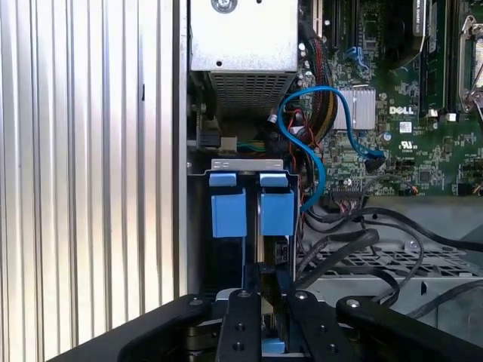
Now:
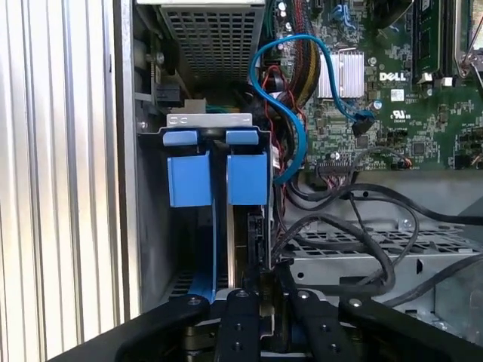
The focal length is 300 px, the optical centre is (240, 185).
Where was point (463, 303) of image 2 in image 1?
[462, 323]
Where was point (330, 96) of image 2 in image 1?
[343, 128]
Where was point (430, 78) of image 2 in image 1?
[436, 114]
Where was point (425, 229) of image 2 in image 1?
[429, 250]
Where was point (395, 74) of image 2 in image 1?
[404, 108]
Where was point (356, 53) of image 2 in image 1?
[368, 90]
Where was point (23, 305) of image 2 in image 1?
[59, 311]
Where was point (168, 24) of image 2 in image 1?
[212, 81]
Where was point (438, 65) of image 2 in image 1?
[443, 104]
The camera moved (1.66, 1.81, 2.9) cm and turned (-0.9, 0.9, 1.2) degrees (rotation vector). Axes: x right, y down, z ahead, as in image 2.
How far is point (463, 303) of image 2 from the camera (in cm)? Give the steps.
Match in image 1: (462, 323)
Lens distortion: small
With the camera's turn undone = (462, 323) rotated by (0.9, -0.9, -1.2) degrees = (456, 311)
Disparity in y = 311 - 303 = 8 px, too small to triangulate
Depth by eye ≈ 19.2 cm
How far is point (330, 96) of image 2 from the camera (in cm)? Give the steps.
Match in image 1: (343, 128)
Lens distortion: small
With the camera's turn undone = (343, 128) rotated by (0.9, -0.9, -1.2) degrees = (337, 121)
Disparity in y = 121 - 96 = 25 px
Pixels from centre = 121 - 185 = -64 px
Depth = (focal length · move down - pixels from centre · move ahead) / disparity = (300 · 1.81 - (-64) · 2.9) / 25 = (543 - (-185.6)) / 25 = 728.6 / 25 = 29.1 cm
